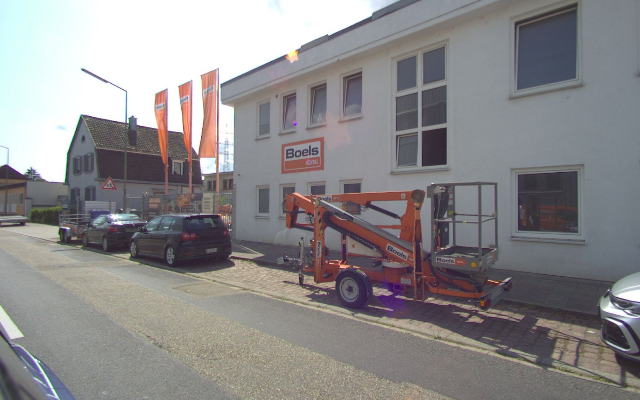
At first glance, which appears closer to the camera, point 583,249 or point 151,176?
point 583,249

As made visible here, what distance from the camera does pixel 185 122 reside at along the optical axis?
18.3 metres

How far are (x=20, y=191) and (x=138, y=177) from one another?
16332 mm

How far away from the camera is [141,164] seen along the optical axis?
114 ft

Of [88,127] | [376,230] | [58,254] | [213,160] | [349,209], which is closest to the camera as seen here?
[376,230]

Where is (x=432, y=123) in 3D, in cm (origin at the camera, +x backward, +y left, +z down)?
(-837, -270, -178)

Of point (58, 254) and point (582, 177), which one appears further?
point (58, 254)

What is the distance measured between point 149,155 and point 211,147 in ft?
74.4

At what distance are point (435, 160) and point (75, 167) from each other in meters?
39.2

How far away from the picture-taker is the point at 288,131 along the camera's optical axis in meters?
11.8

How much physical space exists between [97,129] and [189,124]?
71.7 ft

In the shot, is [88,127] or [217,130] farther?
[88,127]

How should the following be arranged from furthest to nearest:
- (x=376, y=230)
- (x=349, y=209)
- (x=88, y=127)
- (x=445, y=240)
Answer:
(x=88, y=127) > (x=349, y=209) > (x=376, y=230) > (x=445, y=240)

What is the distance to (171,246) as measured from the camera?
9385mm

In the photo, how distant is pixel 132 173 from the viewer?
33.8 m

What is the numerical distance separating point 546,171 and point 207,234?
8187 millimetres

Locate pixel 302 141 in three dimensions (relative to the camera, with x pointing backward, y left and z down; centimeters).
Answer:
(-1136, 58, -186)

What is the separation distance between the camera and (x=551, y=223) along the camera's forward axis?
22.1ft

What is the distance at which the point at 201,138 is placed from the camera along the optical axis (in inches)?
657

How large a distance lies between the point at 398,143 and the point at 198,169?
34.4 meters

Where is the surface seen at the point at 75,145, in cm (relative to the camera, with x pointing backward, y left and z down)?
(-3593, 2514, -549)

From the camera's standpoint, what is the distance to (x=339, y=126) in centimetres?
1029

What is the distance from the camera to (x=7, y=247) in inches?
485
